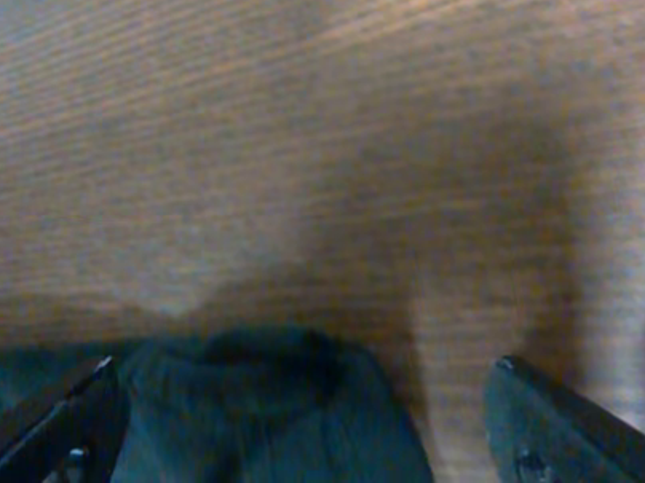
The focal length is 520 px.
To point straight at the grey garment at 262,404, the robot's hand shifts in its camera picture down.
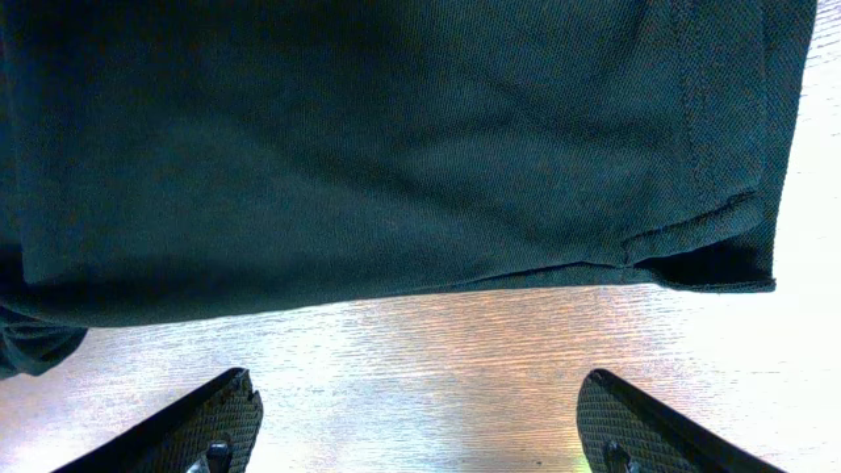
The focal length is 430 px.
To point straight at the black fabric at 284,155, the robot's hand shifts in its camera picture up.
